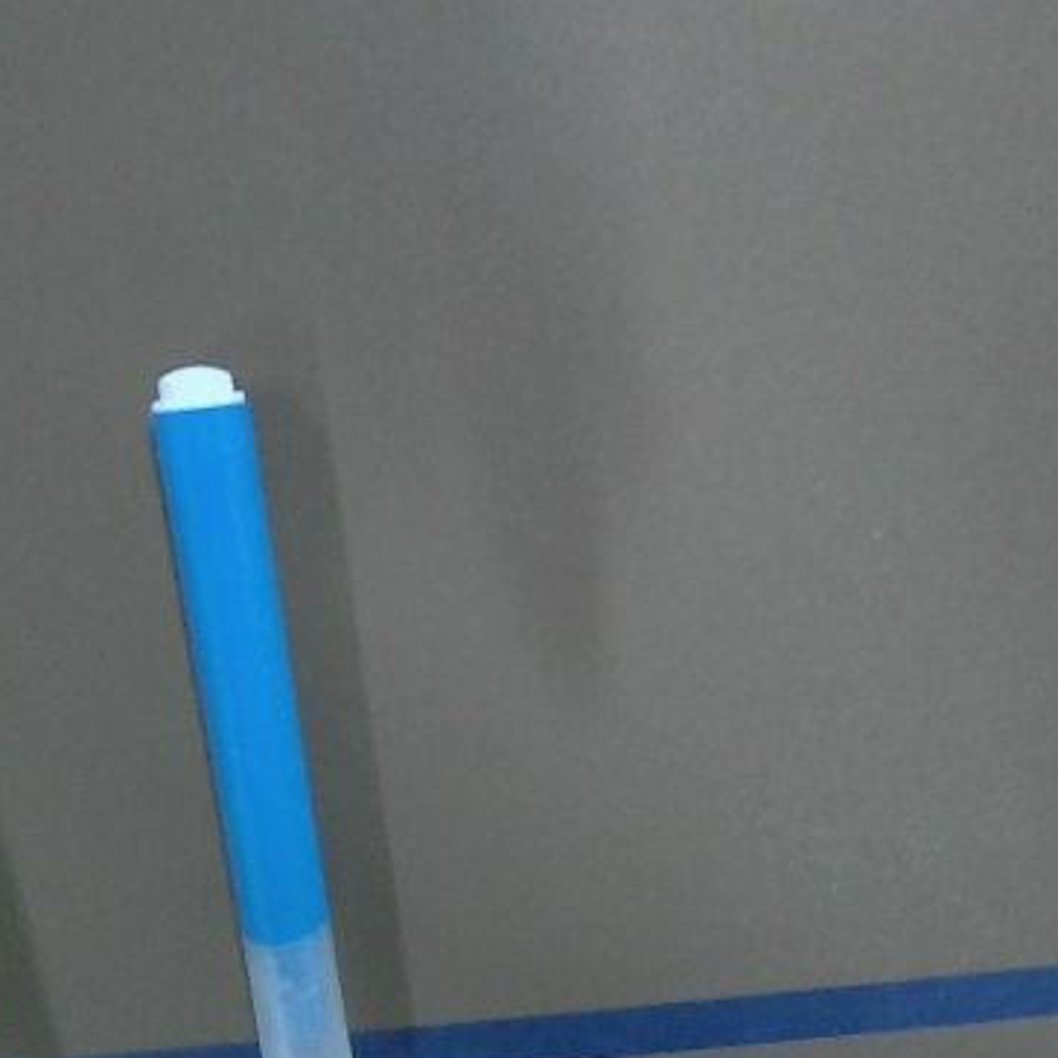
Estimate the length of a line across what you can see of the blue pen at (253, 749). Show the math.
Physical size ~ 1.5 cm
Edge pixels: (210, 757), (302, 741)
Size in pixels = sqrt((302 - 210)**2 + (757 - 741)**2) = 93 px
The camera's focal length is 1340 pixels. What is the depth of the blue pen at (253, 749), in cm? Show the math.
Distance = focal length * physical size / size in pixels = 1340 * 1.5 / 93 = 21.6 cm
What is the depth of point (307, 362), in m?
0.227
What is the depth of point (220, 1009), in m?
0.245
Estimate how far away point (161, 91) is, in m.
0.219
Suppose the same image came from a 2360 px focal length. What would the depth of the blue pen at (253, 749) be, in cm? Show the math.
Distance = focal length * physical size / size in pixels = 2360 * 1.5 / 93 = 38.1 cm
